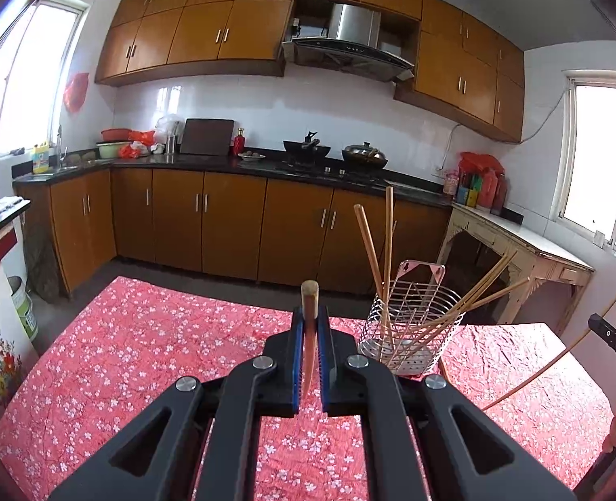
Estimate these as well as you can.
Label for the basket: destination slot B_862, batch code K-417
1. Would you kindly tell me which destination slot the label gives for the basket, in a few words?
Slot B_862
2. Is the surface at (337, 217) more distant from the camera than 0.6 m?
Yes.
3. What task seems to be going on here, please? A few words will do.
Putting wooden sticks into a basket
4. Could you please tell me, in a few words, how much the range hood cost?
Can't tell from the photo
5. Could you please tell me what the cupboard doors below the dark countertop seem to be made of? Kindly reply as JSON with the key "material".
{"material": "wood"}
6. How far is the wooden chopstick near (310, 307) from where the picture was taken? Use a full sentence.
The camera's distance to the wooden chopstick near (310, 307) comes out to 0.1 m.
